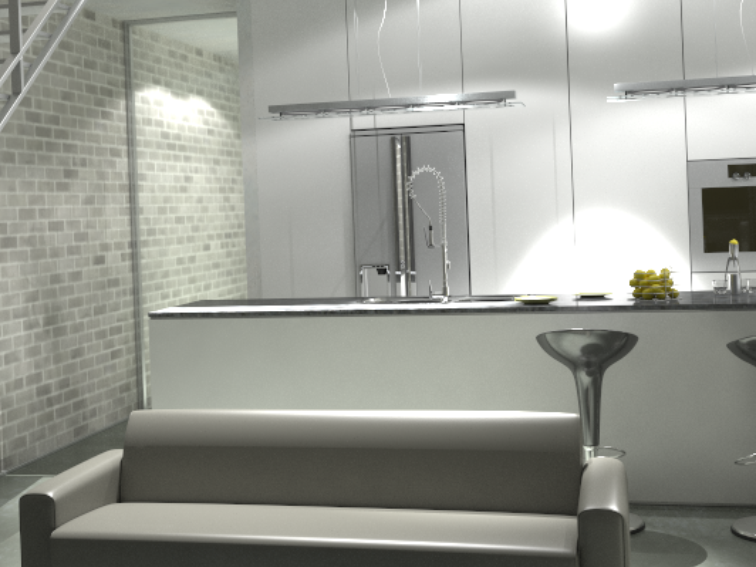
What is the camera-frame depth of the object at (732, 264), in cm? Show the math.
Edge pixels: (732, 239), (736, 296)
Actual size across the view ≈ 29.9 cm
Size in the image = sqrt((736 - 732)^2 + (296 - 239)^2) = 57 px
Focal length ≈ 1260 px
Depth = focal length * actual size / size in the image = 1260 * 29.9 / 57 = 660.9 cm
